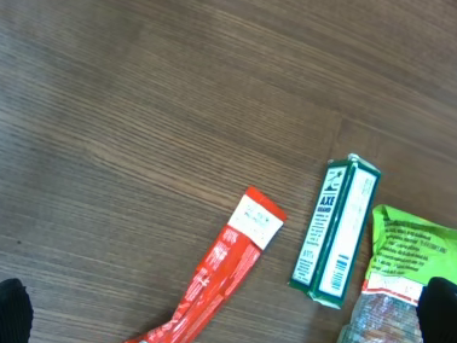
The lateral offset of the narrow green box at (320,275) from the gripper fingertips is 6.1 centimeters right.
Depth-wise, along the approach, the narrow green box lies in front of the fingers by 12.4 centimeters.
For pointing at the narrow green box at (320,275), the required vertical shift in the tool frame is down.
